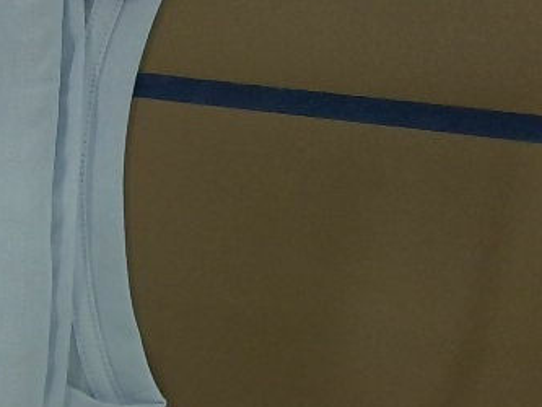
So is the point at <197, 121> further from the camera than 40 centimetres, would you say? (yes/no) no
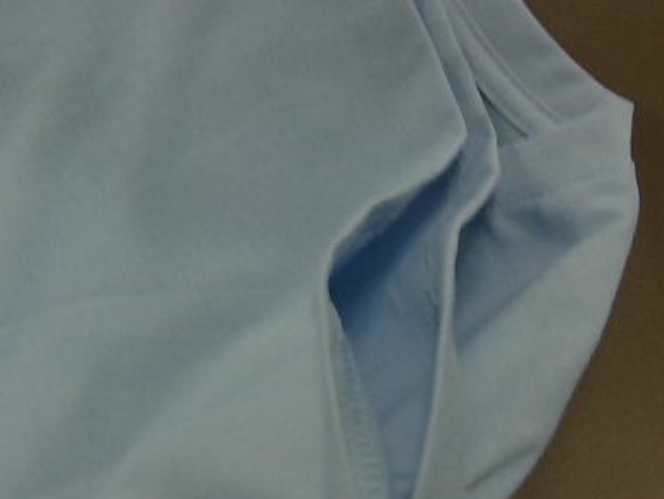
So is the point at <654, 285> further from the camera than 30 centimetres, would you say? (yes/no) no
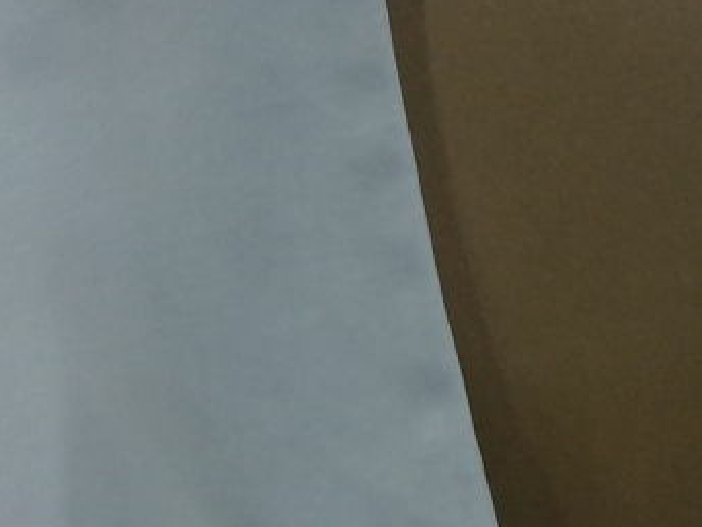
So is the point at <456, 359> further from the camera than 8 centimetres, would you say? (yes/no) yes
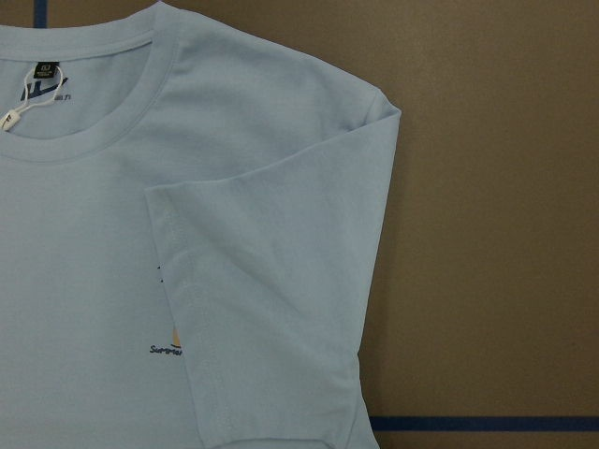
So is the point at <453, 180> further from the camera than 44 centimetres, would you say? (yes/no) no
